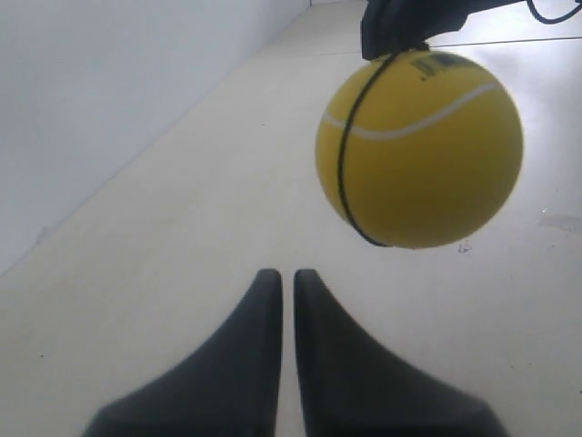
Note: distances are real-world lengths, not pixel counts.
A straight line from the spot at <61, 216> to the spot at <85, 175> would be 6.1 cm long.
The spot at <320, 258> and the spot at <63, 412> differ in depth, and the closer of them is the spot at <63, 412>.
The z-distance from the camera to the spot at <231, 259> is 44.7 cm.
For the spot at <166, 86> versus the spot at <365, 340>, closer to the camera is the spot at <365, 340>.
From the spot at <365, 340> to the spot at <231, 259> it is 38.1 cm.
The camera's distance to the spot at <85, 175> comes out to 58.8 cm.
